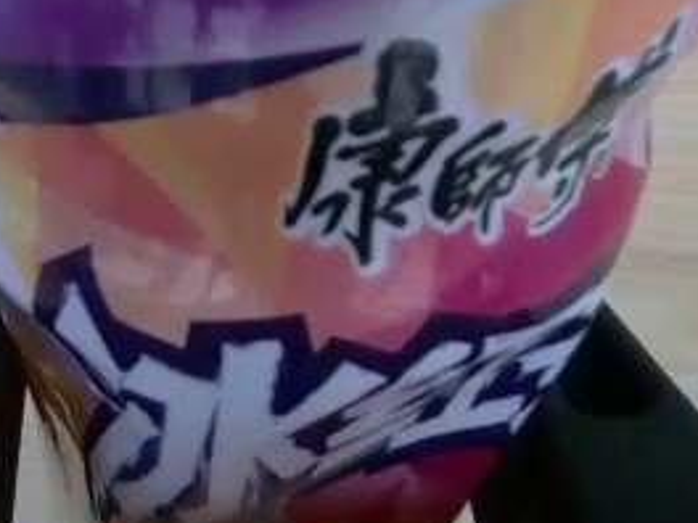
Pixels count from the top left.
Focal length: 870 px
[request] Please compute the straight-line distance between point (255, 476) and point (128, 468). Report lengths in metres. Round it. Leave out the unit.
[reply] 0.01
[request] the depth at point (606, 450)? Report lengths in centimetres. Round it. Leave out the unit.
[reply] 8
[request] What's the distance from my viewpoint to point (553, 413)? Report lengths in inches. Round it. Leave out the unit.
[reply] 3
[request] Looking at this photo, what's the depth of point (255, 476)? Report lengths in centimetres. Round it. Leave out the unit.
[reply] 8
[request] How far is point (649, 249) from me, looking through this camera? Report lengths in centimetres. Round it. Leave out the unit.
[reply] 26
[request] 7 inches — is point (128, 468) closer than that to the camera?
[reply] yes
